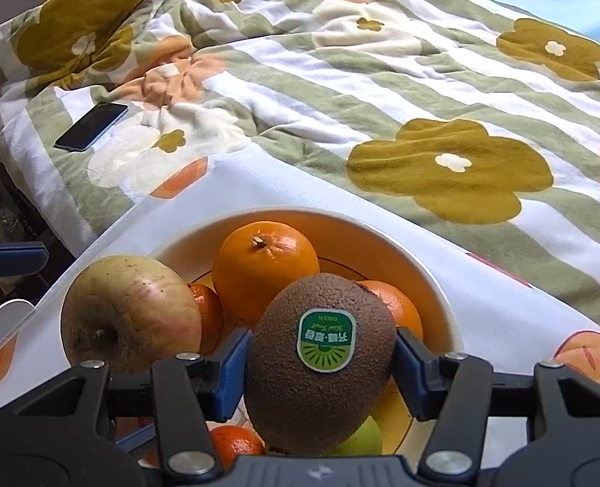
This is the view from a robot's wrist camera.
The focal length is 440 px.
From the camera's viewpoint, the closer of the kiwi seen at column 322, row 371 and the bowl seen at column 442, row 306 is the kiwi.
The z-distance from the camera to the phone seen at column 93, row 127 is 72.2 cm.
Checking the surface at column 98, row 225 against the flowered quilt seen at column 430, row 107, the farther from the camera turns out to be the flowered quilt seen at column 430, row 107.
The distance from the camera to the surface at column 219, row 151 is 66.3 cm.
